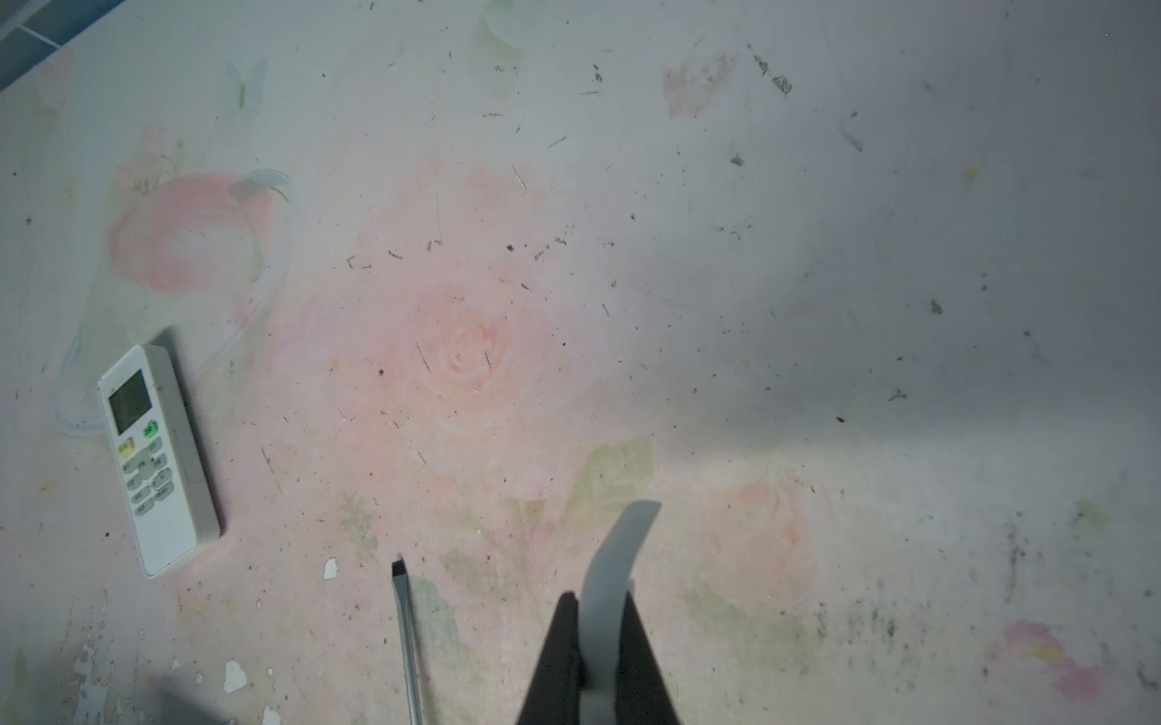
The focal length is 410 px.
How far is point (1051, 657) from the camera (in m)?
0.134
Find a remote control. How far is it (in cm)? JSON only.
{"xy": [147, 421], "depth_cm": 25.6}
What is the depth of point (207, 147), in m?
0.274
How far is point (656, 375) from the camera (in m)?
0.177
